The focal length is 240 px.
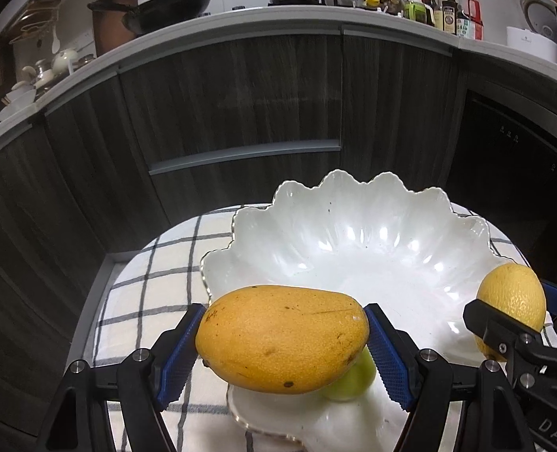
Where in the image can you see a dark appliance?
(523,159)

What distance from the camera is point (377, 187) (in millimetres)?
267

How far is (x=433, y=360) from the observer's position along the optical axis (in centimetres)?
6.2

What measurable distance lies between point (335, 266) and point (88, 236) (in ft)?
3.242

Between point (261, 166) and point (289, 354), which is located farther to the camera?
point (261, 166)

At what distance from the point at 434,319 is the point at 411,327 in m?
0.027

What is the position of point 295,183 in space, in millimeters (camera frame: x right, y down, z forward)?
(19, -46, 263)

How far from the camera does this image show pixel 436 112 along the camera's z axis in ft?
1.898

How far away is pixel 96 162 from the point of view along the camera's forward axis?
620 millimetres

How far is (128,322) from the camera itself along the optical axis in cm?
21.8

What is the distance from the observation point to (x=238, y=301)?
0.308ft

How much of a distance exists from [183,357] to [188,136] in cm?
66.2

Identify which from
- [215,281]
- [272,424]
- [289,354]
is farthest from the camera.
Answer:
[215,281]

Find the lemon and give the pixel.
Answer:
[512,298]

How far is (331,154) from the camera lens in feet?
2.242

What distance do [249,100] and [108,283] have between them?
92.8 cm

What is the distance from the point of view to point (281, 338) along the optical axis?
0.081 metres

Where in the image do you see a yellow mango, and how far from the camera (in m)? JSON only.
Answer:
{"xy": [282, 335], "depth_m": 0.082}

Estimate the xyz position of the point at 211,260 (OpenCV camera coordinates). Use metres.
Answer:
(-0.055, 0.028, 0.194)

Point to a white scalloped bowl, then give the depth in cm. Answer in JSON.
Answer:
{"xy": [366, 226], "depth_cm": 27.2}

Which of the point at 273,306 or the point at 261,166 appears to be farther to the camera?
the point at 261,166
